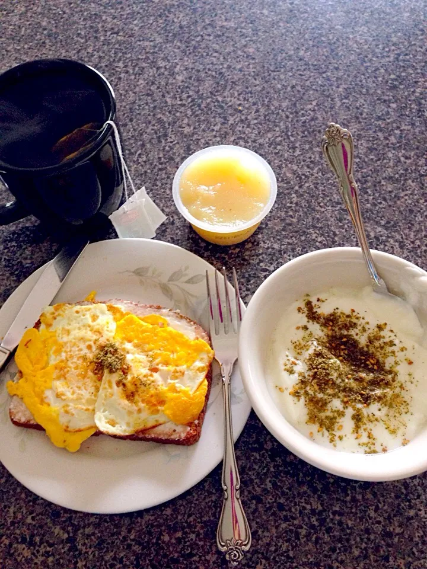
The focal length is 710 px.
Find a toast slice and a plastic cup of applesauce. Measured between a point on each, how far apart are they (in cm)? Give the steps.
Toast slice: pixel (153, 432), depth: about 43.4 cm
Plastic cup of applesauce: pixel (238, 226), depth: about 47.7 cm
Gap in the image plane: about 14.1 cm
Depth gap = 47.7 - 43.4 = 4.3 cm
Straight-line distance = sqrt(gap in the image plane^2 + depth gap^2) = sqrt(14.1^2 + 4.3^2) = 14.7 cm
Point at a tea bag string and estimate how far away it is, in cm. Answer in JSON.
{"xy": [121, 160], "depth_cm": 47.0}
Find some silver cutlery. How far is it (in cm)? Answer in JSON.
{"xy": [350, 191], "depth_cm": 40.8}
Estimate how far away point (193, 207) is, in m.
0.486
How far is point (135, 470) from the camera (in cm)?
42.7
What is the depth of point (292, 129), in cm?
54.2
